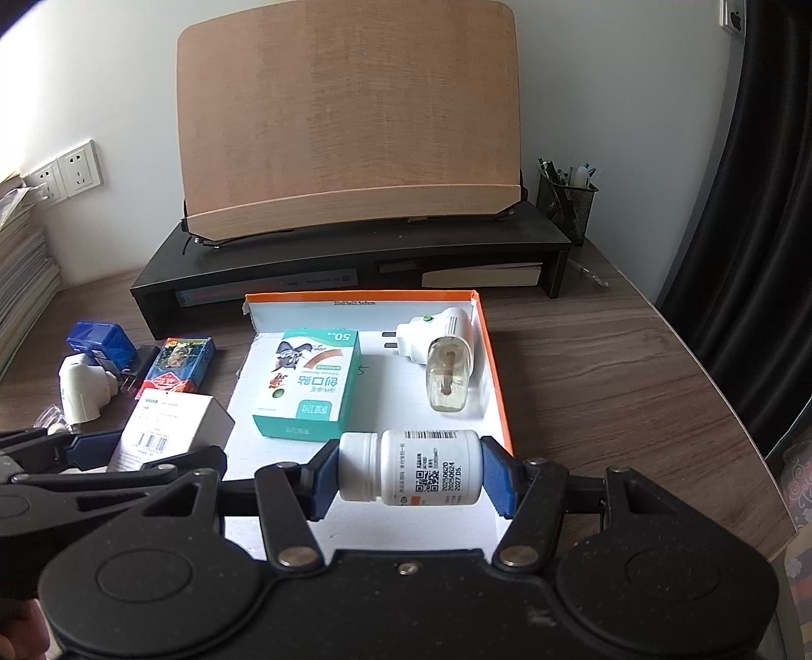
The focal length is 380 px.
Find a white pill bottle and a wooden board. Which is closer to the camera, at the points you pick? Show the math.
White pill bottle: at (407, 468), depth ~ 12.5 cm
Wooden board: at (303, 97), depth ~ 32.1 cm
Comparison: 12.5 < 32.1
Closer: white pill bottle
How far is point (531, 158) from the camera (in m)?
0.514
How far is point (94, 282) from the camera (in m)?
0.499
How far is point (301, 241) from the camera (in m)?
0.374
